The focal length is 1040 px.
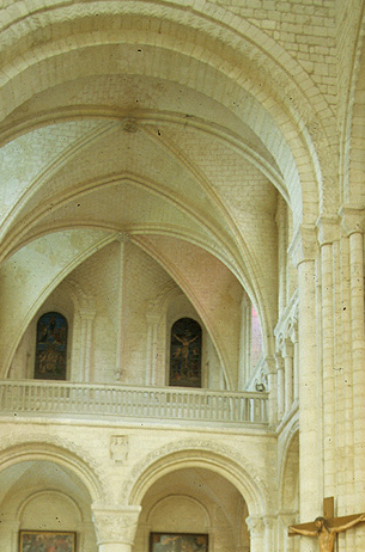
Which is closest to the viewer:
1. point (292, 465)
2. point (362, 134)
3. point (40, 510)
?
point (362, 134)

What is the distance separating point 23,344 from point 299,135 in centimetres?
1258

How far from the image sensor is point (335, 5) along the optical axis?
1584 centimetres

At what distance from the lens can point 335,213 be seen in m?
15.1

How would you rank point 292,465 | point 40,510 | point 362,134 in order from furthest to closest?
point 40,510 > point 292,465 > point 362,134

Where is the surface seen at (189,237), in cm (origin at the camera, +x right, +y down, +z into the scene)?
(16, -88, 2362)

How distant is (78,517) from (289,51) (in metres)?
13.0

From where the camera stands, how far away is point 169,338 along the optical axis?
2729 cm

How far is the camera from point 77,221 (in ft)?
78.9

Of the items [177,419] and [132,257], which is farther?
[132,257]

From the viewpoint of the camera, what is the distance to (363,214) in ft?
48.9

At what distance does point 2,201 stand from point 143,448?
5.68 metres

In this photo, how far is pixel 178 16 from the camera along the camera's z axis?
1571 cm

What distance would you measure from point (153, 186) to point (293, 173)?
6.68 meters

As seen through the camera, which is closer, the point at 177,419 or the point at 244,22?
the point at 244,22

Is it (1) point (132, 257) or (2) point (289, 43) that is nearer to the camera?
(2) point (289, 43)

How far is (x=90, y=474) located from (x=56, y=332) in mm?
7711

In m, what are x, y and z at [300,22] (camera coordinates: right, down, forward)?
(1.78, -3.83, 15.81)

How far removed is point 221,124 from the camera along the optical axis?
18.5 m

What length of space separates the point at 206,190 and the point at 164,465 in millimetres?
5612

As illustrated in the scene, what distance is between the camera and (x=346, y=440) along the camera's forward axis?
1388 centimetres

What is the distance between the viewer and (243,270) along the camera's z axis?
873 inches

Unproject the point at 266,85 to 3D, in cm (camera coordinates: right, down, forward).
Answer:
(128, -291, 1595)
